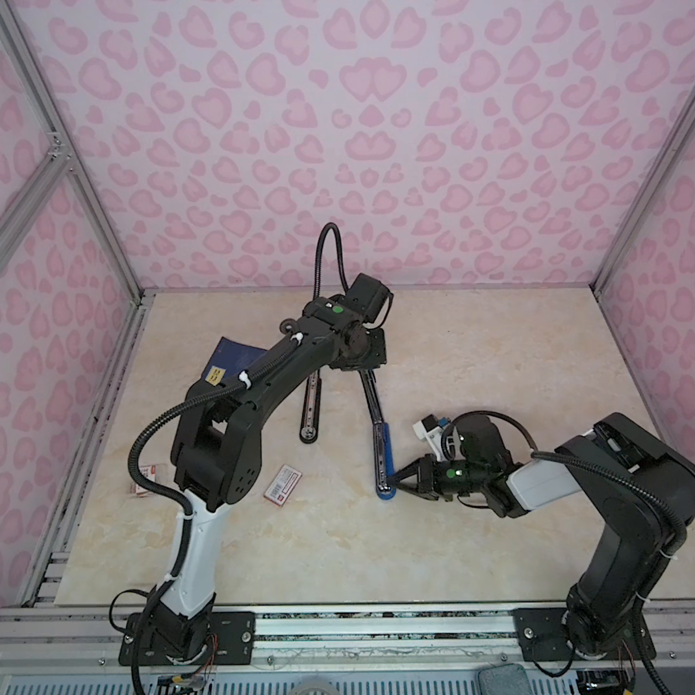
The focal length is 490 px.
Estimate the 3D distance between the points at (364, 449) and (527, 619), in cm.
38.5
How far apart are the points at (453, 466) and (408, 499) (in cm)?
11.8
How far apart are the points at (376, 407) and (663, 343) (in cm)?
65.2
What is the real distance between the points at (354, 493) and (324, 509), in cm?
6.3
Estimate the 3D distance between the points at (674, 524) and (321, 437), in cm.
61.9
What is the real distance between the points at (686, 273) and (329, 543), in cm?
87.7
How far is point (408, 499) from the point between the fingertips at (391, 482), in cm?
4.3
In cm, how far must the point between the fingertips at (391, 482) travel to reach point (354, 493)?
7.1
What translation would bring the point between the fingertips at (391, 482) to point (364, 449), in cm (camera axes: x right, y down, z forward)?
-4.8, -4.6, 6.0
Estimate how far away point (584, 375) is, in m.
1.07
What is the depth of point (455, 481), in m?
0.82
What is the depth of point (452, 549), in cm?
83.8
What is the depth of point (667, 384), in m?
1.04
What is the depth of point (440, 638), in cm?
76.2
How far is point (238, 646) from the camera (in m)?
0.73
